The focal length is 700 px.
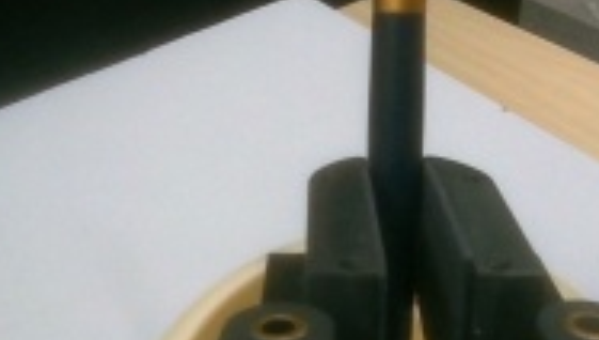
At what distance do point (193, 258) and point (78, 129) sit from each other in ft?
0.447

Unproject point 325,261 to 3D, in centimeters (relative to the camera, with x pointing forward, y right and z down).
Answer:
(7.5, 0.3, 1.0)

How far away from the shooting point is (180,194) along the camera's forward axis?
337mm

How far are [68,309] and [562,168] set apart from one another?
0.740 feet

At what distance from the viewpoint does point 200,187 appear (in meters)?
0.340

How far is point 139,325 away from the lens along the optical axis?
27.6cm

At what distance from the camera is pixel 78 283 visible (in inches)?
11.76

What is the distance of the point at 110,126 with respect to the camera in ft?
1.290

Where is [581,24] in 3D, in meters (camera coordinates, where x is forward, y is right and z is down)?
(1.820, 0.752, -0.388)

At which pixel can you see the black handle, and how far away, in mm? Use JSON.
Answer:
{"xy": [395, 107], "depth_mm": 93}

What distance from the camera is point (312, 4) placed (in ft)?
1.602

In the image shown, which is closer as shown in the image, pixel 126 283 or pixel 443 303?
pixel 443 303

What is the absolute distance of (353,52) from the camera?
0.426 metres

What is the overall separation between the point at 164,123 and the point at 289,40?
10.8 centimetres

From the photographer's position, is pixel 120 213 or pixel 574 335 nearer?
pixel 574 335

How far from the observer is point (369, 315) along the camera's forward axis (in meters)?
0.073

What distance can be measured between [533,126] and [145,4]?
0.275 m

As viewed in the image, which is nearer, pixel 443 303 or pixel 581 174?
pixel 443 303
